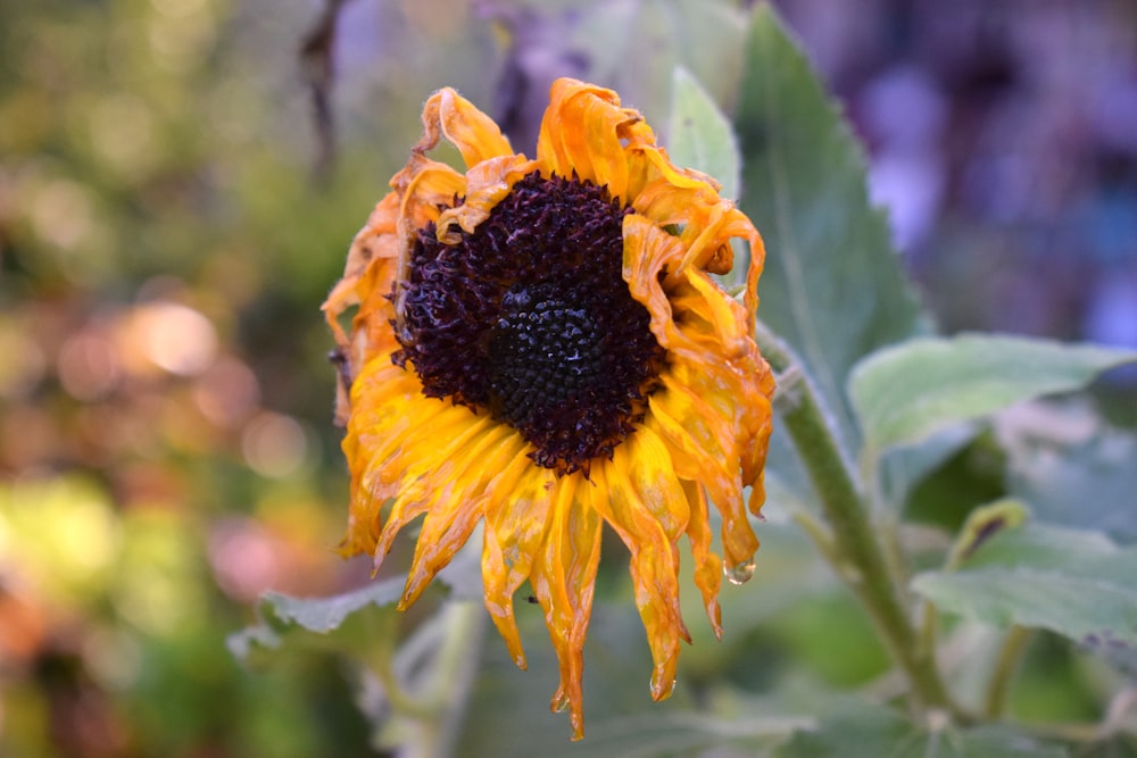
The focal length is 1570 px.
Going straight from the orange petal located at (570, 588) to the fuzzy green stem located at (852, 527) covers 7.0 cm.
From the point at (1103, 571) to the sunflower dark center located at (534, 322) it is 12.6 cm.
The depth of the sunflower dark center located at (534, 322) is 30.6 cm.
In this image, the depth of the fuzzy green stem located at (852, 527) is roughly 32.9 cm.
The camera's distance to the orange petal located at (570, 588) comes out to 29.2 cm.
